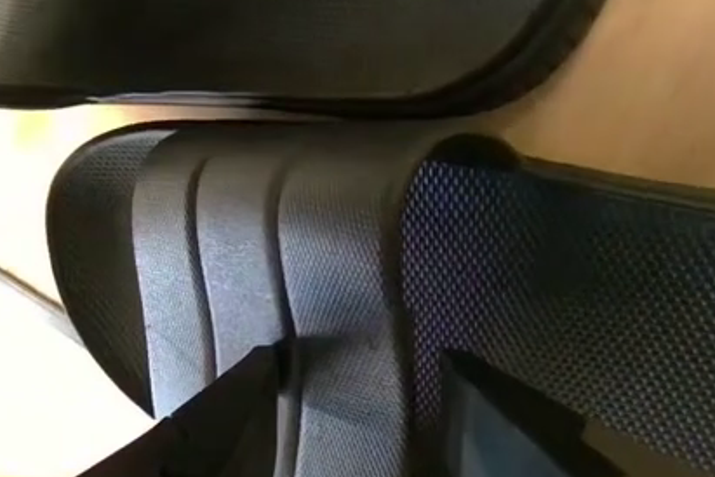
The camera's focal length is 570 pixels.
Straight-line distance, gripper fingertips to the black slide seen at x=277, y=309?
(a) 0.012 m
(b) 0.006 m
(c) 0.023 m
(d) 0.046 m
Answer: (c)
